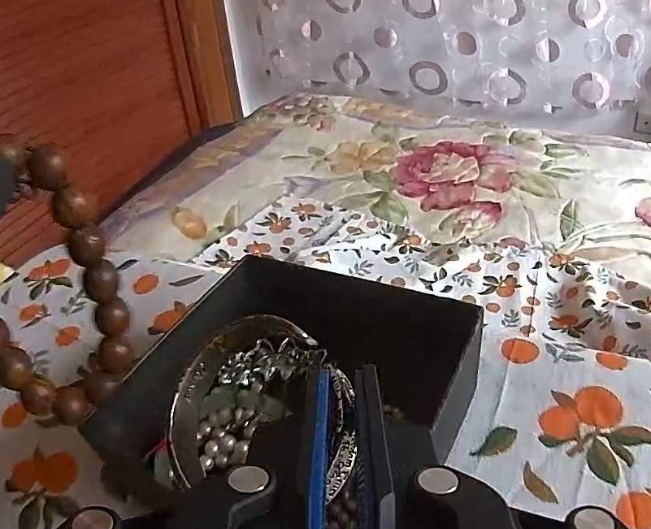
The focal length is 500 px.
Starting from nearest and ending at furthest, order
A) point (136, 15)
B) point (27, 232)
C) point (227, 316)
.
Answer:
point (227, 316), point (27, 232), point (136, 15)

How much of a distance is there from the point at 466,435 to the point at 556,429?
44mm

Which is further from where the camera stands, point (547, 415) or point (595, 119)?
point (595, 119)

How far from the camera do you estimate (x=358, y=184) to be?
101.7 cm

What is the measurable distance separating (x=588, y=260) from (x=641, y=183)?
331mm

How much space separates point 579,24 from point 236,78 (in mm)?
1534

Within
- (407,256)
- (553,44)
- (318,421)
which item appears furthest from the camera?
(553,44)

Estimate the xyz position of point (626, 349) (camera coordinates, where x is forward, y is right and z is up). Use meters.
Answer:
(0.520, 0.360, -0.104)

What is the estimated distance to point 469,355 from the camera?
19.1 centimetres

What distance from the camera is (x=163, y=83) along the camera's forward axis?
115.7 cm

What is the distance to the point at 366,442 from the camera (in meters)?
0.091

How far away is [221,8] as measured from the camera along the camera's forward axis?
2016mm

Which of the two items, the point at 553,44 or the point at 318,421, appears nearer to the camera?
the point at 318,421

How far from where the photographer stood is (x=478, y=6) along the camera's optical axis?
163.5 cm

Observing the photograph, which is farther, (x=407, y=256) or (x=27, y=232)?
(x=27, y=232)

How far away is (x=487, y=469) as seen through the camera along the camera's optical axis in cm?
20.1

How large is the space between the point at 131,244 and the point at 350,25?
150.6cm

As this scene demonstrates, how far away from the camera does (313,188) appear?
101.6 centimetres

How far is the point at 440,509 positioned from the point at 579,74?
6.424 feet

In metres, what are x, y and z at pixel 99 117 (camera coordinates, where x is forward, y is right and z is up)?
(0.998, -0.502, 0.323)

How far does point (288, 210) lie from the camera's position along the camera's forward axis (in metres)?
0.950

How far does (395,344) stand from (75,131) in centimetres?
96.1

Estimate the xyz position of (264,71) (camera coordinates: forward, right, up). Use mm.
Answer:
(2164, -282, 881)
